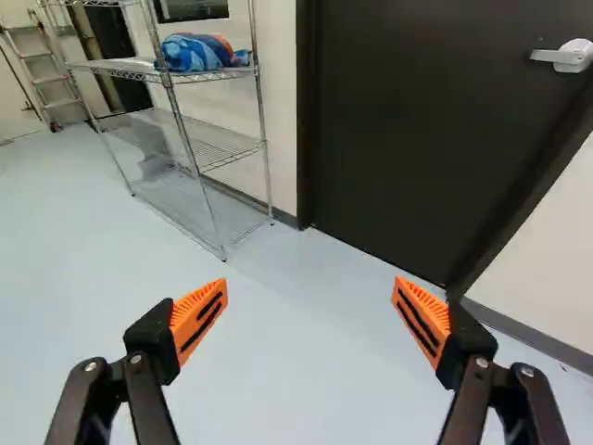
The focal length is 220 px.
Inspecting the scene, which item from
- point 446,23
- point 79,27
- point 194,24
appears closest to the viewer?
point 446,23

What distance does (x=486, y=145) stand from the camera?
2.482 feet

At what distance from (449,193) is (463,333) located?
3.209ft

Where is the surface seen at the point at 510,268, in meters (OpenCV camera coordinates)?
(0.816, 0.141, 0.862)

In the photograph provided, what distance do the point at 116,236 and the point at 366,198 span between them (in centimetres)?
161.3

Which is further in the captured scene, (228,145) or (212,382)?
(228,145)

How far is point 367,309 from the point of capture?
42.06 inches

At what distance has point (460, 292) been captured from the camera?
1.027 metres

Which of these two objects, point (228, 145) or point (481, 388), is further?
point (228, 145)

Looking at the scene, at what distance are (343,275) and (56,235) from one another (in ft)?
6.285

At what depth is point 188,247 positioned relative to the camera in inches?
54.24

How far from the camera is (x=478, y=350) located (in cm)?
11.2

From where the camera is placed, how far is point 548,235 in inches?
28.86

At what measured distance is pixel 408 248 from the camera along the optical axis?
1.183 meters

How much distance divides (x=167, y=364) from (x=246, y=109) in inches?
53.21

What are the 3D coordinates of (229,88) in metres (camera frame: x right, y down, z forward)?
(-0.408, -0.785, 1.194)

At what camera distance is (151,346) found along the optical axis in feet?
0.353

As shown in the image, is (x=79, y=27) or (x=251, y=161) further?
(x=79, y=27)

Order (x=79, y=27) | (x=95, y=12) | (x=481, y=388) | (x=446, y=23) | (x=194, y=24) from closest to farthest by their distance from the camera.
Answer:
1. (x=481, y=388)
2. (x=446, y=23)
3. (x=194, y=24)
4. (x=95, y=12)
5. (x=79, y=27)

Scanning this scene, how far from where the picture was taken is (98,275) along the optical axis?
1.200m

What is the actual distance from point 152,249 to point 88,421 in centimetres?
153.5

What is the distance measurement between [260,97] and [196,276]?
99.6 centimetres

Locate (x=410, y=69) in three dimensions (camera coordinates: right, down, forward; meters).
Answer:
(0.374, -0.581, 0.774)
